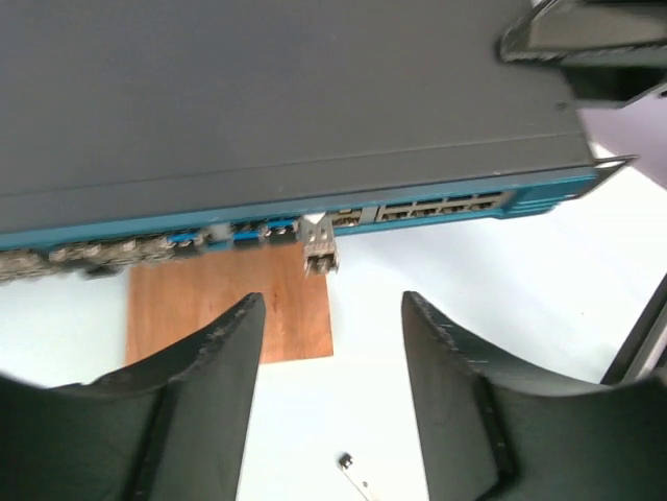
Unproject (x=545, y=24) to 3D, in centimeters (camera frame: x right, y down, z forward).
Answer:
(9.1, -10.0, 17.6)

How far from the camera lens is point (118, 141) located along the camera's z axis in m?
0.168

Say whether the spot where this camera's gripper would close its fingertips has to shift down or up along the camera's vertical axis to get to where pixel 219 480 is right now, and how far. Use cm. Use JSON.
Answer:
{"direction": "down", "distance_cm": 3.5}

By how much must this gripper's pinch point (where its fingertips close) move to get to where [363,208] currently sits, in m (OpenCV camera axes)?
(0.013, -0.038, 0.029)

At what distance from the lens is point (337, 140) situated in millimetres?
170

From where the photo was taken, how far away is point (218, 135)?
0.170 m

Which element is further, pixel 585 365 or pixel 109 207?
pixel 585 365

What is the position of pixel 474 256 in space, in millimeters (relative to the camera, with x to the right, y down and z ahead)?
(166, 3, 489)

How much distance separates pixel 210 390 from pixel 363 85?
0.144 m

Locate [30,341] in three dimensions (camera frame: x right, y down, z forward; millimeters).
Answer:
(-332, 95, 436)

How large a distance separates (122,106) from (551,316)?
1.554 ft

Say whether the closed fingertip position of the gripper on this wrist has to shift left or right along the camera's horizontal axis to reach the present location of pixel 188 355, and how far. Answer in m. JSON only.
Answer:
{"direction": "left", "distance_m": 0.031}

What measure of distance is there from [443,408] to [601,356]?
46.6 centimetres

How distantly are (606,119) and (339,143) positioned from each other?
0.556m

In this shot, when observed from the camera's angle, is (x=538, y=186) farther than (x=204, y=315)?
No

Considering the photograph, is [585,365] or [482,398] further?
[585,365]

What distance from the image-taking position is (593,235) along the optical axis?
1.657 feet

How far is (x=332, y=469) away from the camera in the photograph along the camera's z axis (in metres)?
0.411

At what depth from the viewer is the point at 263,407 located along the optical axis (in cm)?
42.6

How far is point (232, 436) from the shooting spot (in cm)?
10.5

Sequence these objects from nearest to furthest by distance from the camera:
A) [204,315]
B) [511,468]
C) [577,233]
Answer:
[511,468] < [204,315] < [577,233]

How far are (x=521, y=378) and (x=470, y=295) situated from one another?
1.371ft

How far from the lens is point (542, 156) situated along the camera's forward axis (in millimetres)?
171

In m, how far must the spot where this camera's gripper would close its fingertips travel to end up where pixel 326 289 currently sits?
0.312

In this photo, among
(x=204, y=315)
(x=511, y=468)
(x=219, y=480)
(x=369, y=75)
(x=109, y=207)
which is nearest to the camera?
(x=511, y=468)

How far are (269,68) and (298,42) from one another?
0.064ft

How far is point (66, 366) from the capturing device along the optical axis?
0.430 meters
